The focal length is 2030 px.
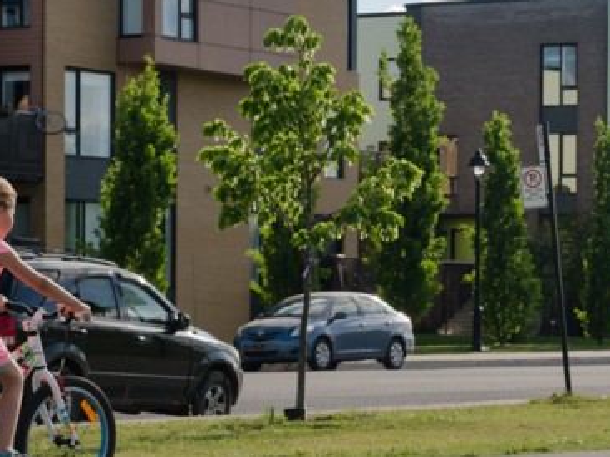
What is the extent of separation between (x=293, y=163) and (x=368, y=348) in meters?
18.1

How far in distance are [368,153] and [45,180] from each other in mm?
12315

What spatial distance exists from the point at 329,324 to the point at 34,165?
38.1 ft

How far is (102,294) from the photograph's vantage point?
20510mm

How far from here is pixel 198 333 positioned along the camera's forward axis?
71.9 ft

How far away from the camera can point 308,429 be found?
19081 millimetres

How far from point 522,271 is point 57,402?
43.4 metres

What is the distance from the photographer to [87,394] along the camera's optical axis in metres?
11.4

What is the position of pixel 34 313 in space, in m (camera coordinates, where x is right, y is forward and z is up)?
(-1.47, 11.09, -0.46)

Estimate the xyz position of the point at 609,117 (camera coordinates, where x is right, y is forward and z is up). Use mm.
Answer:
(10578, 70436, 3876)

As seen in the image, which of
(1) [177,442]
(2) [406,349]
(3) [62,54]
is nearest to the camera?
(1) [177,442]

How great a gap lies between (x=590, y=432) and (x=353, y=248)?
42.1 meters

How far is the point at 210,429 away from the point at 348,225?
4.51 m

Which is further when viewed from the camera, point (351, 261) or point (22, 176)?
point (351, 261)

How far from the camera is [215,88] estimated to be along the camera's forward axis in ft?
172

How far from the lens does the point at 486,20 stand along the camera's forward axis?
71.7 m

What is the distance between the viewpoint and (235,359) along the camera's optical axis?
73.1 ft

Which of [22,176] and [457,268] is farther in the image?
[457,268]

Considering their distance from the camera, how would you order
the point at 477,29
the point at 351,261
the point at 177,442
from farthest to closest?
the point at 477,29 → the point at 351,261 → the point at 177,442

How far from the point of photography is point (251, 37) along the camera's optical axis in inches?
2021

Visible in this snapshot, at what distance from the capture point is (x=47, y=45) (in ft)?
156

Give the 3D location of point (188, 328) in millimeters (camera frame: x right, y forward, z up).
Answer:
(-1233, 21549, -1059)

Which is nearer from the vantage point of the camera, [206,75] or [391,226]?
[391,226]
